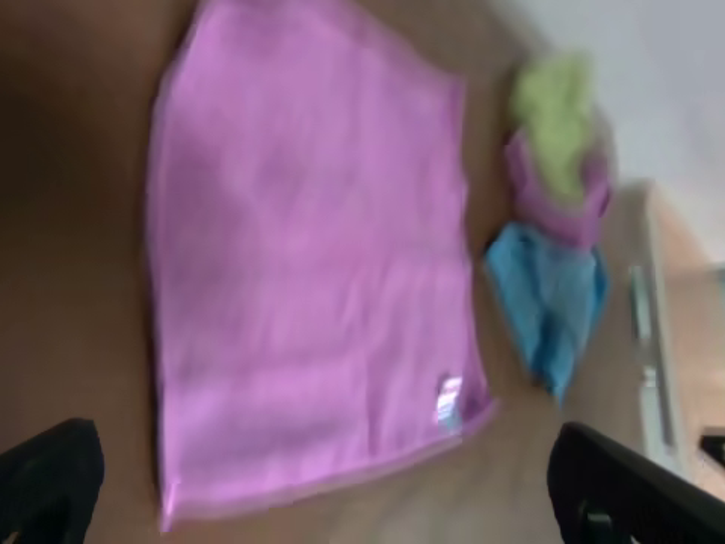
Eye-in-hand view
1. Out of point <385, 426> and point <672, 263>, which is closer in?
I'd say point <385, 426>.
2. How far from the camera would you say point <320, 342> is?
The depth is 28 centimeters.
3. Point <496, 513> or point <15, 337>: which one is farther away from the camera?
It's point <496, 513>.
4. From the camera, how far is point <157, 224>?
Looks like 21 centimeters.
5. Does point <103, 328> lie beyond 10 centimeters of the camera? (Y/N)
Y.
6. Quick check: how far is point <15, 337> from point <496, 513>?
Straight line: 40 centimeters.
